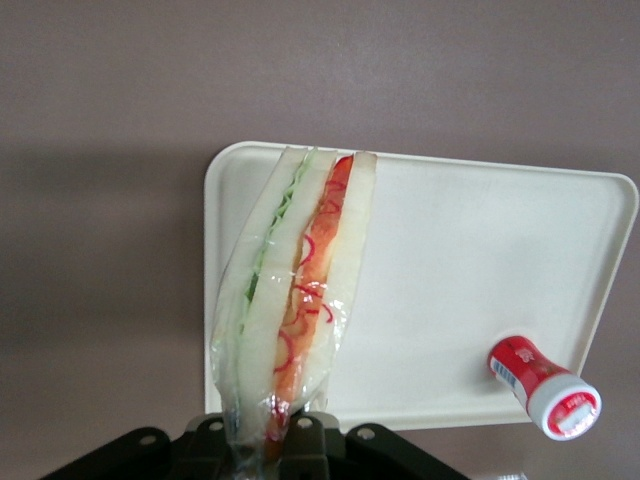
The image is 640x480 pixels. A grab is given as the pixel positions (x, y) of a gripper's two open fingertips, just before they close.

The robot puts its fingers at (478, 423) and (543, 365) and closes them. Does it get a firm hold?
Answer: No

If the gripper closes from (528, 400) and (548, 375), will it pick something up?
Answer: No

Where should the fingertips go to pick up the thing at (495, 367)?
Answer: [[514, 419], [578, 360]]

